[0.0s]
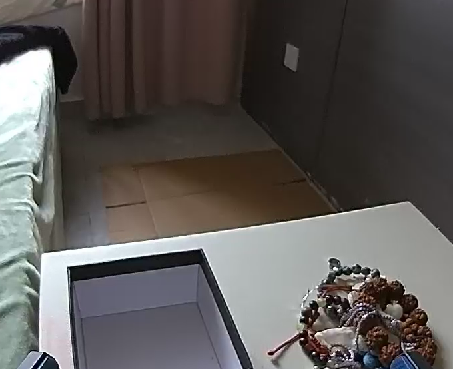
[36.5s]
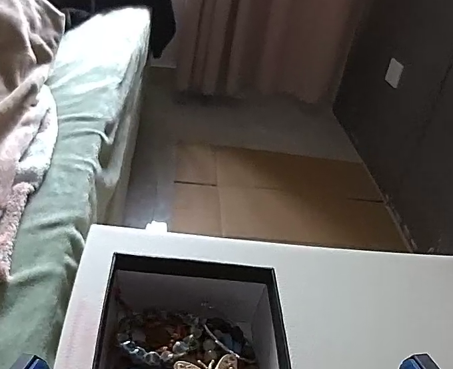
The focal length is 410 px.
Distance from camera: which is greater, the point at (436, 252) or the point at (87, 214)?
the point at (436, 252)
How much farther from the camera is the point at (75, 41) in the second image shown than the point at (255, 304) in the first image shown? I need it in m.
0.45 m
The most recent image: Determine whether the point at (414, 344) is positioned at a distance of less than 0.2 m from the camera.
no
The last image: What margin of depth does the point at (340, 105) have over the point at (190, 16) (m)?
about 0.26 m
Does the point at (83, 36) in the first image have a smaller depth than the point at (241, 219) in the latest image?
no
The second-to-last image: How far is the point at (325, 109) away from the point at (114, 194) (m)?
about 0.71 m
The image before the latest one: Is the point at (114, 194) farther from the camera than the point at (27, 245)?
yes
